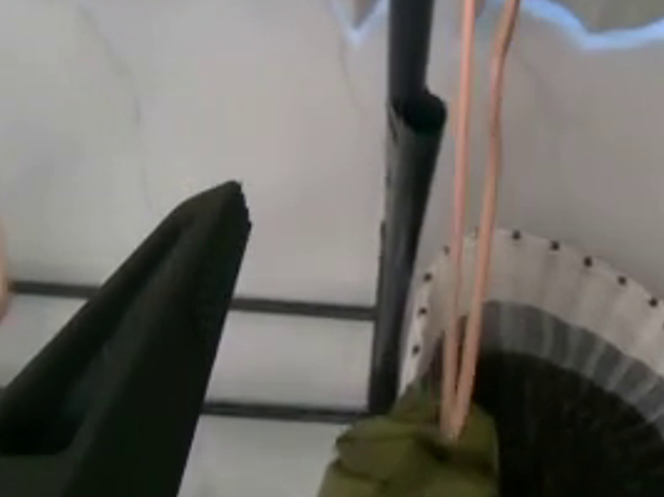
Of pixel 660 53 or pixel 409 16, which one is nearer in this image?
pixel 409 16

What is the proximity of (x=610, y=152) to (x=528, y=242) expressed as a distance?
580 millimetres

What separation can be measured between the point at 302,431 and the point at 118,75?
602 millimetres

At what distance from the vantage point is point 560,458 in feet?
3.19

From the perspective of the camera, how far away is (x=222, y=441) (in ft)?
3.64

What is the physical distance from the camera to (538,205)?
118.7 centimetres

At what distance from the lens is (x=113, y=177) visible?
1233 mm

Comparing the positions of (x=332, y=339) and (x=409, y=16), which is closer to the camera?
(x=409, y=16)

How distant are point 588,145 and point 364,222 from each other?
1.217 feet

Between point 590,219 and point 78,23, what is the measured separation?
83.9cm

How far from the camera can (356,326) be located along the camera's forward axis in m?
1.14

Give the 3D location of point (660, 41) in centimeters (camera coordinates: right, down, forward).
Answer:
(54.0, -34.5, 125.0)

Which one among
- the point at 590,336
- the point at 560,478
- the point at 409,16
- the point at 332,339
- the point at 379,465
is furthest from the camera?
the point at 332,339

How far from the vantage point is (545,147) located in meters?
1.21

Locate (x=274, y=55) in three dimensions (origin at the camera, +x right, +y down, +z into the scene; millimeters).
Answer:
(-84, -301, 1284)

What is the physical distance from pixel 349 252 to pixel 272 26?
394 mm

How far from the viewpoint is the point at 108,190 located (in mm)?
1228

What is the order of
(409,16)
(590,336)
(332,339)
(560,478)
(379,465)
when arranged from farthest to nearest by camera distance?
(332,339), (560,478), (590,336), (379,465), (409,16)

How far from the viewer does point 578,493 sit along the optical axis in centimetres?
96.1

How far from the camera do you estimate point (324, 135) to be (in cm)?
123.9

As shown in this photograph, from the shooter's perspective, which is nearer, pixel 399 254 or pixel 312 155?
pixel 399 254

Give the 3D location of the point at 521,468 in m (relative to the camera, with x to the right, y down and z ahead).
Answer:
(0.235, 0.274, 0.984)

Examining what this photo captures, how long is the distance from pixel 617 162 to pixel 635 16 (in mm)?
239
